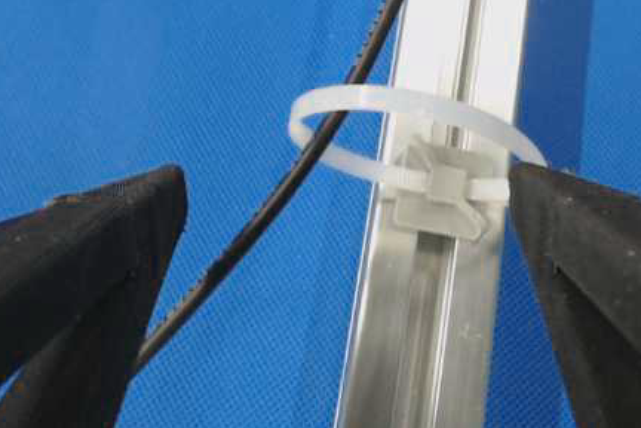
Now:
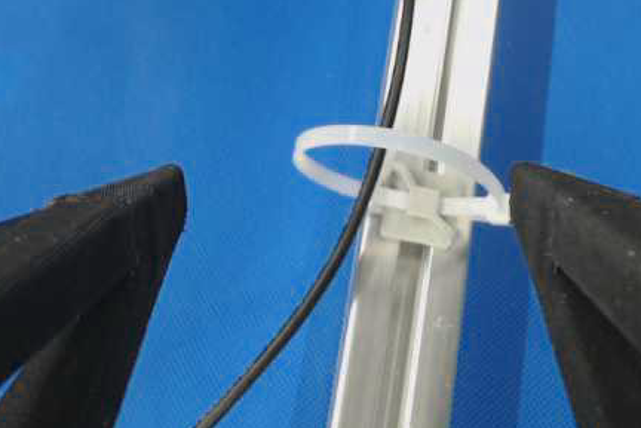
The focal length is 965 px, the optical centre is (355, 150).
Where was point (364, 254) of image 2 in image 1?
[375, 247]
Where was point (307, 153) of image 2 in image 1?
[306, 122]
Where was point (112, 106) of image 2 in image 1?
[78, 70]
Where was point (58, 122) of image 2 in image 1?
[15, 89]
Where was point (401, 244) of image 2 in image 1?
[419, 235]
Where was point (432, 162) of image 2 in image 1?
[456, 130]
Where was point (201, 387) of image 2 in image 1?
[180, 402]
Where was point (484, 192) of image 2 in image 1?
hidden
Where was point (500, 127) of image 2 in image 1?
[533, 95]
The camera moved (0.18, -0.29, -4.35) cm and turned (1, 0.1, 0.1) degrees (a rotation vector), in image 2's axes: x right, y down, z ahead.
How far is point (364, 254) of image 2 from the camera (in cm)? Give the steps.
Same point in image 1: (375, 247)
Lens distortion: small
Without the rotation = (375, 247) rotated by (-1, -0.1, -0.1) degrees = (374, 264)
Disparity in x = 374 - 364 = 10 px
Pixels from centre = 374 - 355 = 19 px
Depth = (focal length * move right - pixels from centre * move ahead) / disparity = (965 * 0.18 - 19 * (-4.35)) / 10 = (173.7 - (-82.65)) / 10 = 256.35 / 10 = 25.6 cm
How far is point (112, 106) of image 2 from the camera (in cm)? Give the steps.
Same point in image 1: (78, 70)
Lens distortion: small
Without the rotation = (78, 70) rotated by (-1, -0.1, -0.1) degrees = (76, 87)
Disparity in x = 76 - 112 = -36 px
Pixels from centre = 76 - 355 = -279 px
Depth = (focal length * move right - pixels from centre * move ahead) / disparity = (965 * 0.18 - (-279) * (-4.35)) / (-36) = (173.7 - 1213.65) / (-36) = -1039.95 / (-36) = 28.9 cm
